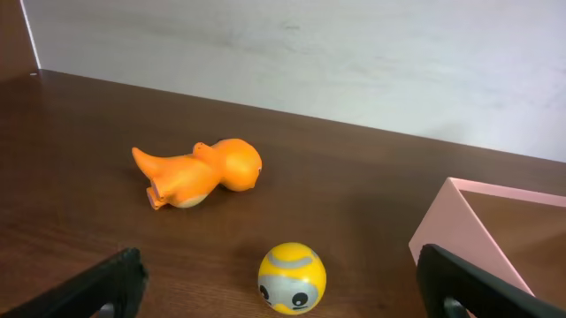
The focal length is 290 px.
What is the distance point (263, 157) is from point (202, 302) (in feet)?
0.824

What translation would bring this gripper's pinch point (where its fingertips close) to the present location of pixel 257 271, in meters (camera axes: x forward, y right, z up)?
(0.185, -0.025, -0.076)

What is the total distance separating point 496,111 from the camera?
23.31 inches

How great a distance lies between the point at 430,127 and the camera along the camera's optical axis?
2.044ft

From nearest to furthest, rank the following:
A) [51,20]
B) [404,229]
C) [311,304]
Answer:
[311,304]
[404,229]
[51,20]

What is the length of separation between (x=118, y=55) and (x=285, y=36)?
35.4cm

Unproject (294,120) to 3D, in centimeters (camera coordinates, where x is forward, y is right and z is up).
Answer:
(60.0, 2.2, 8.2)

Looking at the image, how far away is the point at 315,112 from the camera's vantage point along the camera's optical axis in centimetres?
62.6

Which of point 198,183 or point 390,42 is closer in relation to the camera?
point 198,183

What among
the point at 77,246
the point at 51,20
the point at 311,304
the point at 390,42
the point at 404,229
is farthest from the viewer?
the point at 51,20

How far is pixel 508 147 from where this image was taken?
0.630m

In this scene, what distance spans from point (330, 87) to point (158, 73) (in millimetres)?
365

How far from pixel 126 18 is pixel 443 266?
67.4 centimetres

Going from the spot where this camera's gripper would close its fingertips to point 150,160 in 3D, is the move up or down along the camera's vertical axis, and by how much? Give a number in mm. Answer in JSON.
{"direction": "up", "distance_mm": 33}

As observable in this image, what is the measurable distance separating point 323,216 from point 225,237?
125 millimetres

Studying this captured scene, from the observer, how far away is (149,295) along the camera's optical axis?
0.799ft

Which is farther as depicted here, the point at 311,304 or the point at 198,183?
the point at 198,183

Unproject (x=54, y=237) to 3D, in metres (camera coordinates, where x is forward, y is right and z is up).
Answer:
(0.277, -0.224, -0.076)

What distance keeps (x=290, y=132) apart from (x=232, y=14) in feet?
0.816

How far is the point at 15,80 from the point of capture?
1.820 ft

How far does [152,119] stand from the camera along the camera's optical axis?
1.667 ft

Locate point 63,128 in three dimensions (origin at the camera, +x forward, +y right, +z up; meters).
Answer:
(0.439, -0.342, 0.048)

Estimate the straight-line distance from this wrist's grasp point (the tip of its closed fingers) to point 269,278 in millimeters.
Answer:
149

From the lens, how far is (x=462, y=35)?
524 millimetres

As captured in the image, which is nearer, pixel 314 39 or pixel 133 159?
pixel 133 159

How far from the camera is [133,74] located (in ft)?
2.021

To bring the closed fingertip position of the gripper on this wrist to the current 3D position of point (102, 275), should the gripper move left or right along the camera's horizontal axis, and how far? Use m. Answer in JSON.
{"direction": "left", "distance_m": 0.047}
